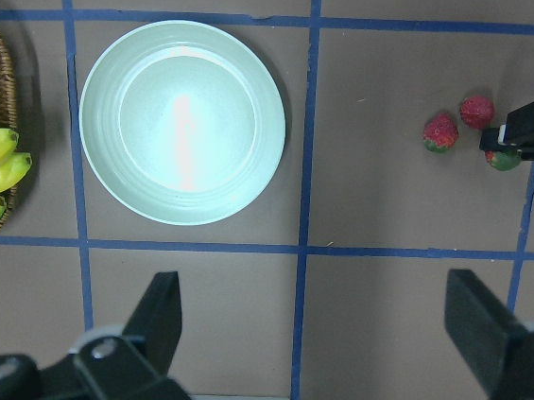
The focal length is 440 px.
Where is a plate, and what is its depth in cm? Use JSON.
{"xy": [183, 123], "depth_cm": 44.1}
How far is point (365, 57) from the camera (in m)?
0.434
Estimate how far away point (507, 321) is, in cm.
11.0
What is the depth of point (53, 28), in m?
0.427
